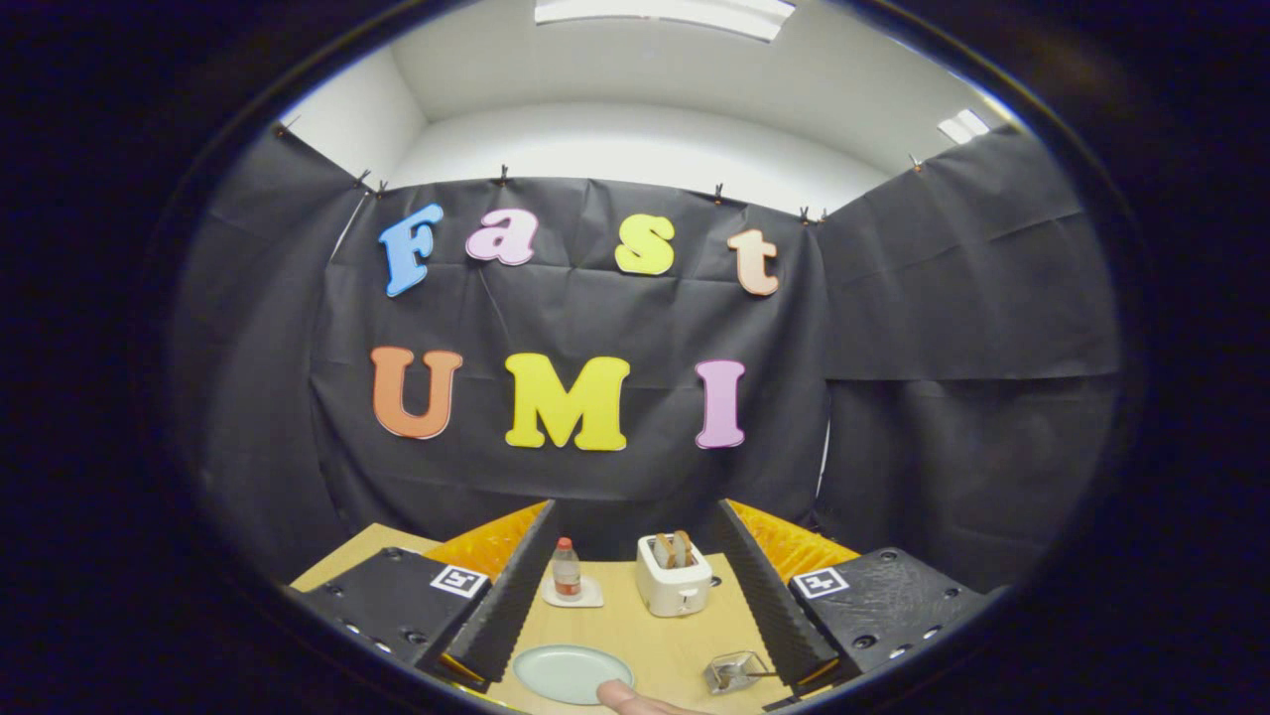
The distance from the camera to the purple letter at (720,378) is 94.4 cm.
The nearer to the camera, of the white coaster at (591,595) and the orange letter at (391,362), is the white coaster.
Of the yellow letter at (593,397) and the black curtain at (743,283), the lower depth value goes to the yellow letter.
